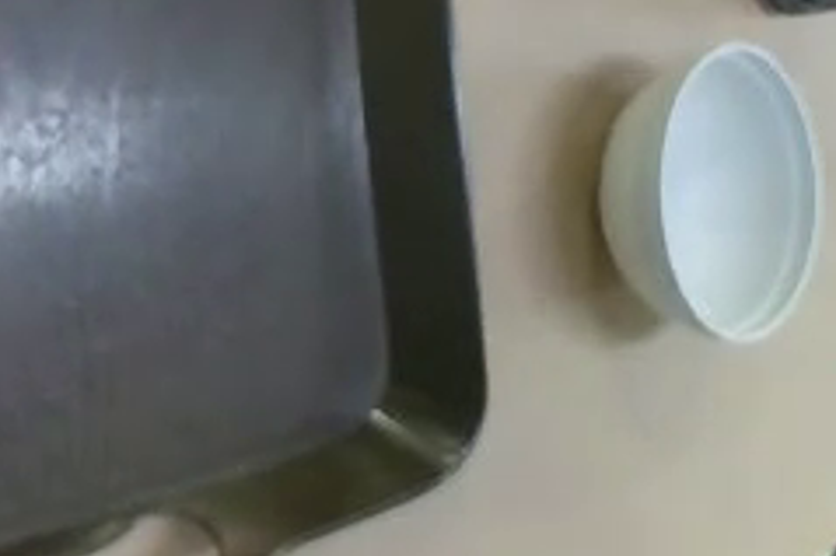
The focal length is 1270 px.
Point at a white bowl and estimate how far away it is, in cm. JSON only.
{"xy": [711, 148], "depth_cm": 50.9}
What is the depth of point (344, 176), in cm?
39.2
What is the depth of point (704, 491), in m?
0.525
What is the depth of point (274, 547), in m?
0.345
